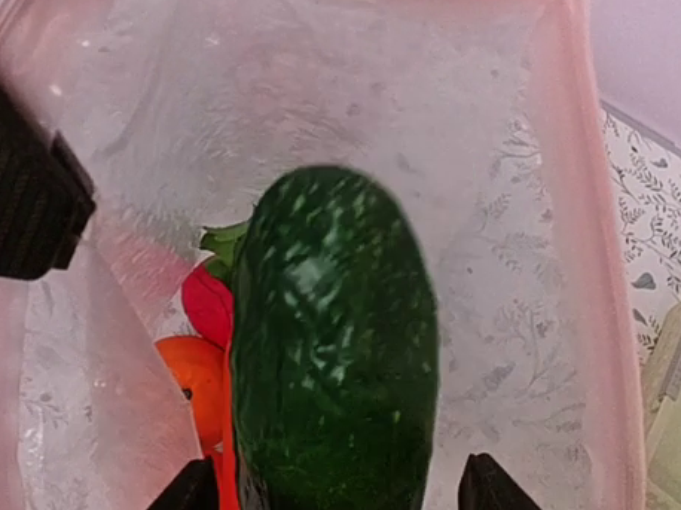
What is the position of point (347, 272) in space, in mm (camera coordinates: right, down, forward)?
(1, 3, 82)

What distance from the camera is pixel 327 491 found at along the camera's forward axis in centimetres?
8.1

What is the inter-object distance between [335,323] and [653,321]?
44.3 cm

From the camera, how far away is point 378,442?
0.265ft

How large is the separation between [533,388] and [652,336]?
13.9 centimetres

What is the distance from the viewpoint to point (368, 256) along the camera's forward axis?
0.274 feet

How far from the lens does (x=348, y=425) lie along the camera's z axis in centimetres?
8.0

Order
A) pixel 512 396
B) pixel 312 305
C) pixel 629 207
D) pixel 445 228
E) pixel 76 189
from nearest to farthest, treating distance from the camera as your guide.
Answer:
1. pixel 76 189
2. pixel 312 305
3. pixel 512 396
4. pixel 445 228
5. pixel 629 207

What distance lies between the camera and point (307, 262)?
0.084 meters

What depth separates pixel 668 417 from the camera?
0.288 m

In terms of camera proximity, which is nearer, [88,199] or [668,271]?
[88,199]

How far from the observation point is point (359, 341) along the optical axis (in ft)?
0.265

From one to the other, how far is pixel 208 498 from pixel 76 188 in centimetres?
6.5

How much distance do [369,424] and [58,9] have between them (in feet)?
0.262

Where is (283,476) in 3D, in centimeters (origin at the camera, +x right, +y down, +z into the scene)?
(-1.0, 3.9, 8.2)

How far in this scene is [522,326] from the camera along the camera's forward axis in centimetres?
39.7

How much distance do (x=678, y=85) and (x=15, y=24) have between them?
0.624m

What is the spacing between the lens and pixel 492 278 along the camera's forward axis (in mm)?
413

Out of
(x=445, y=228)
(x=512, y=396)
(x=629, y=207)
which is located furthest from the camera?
(x=629, y=207)

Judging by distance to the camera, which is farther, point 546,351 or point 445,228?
point 445,228

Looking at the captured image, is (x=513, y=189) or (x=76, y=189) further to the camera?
(x=513, y=189)

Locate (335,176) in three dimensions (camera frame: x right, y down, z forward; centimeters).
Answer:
(-0.1, -1.4, 9.0)

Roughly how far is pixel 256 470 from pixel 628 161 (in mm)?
544
